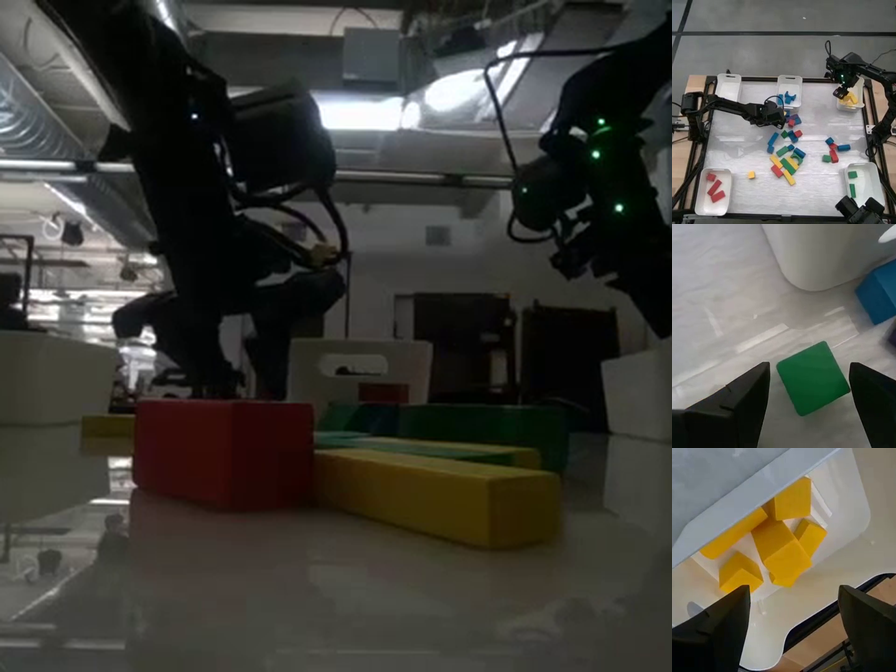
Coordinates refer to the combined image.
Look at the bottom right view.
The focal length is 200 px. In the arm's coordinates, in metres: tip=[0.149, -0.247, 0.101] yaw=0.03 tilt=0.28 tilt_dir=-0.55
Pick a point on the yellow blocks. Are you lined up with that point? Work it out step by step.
Yellow blocks: at (780, 547)
Spot straight below the gripper: (771, 550)
Offset right in the picture ≈ 0.006 m
Offset up in the picture ≈ 0.003 m
Picture right, in the arm's axes = (cos(yaw), sin(yaw)) = (cos(0.03), sin(0.03)) = (1.000, 0.030)
Picture up, in the arm's axes = (-sin(yaw), cos(yaw)) = (-0.030, 1.000)
Move = offset right × picture right + offset up × picture up = 0.006 × (1.000, 0.030) + 0.003 × (-0.030, 1.000) = (0.006, 0.003) m
New position = tip + move = (0.149, -0.247) + (0.006, 0.003) = (0.155, -0.244) m
Distance to move = √(0.006² + 0.003²) = 0.007 m
Lined up (within 0.02 m)? 0.007 < 0.02, so yes
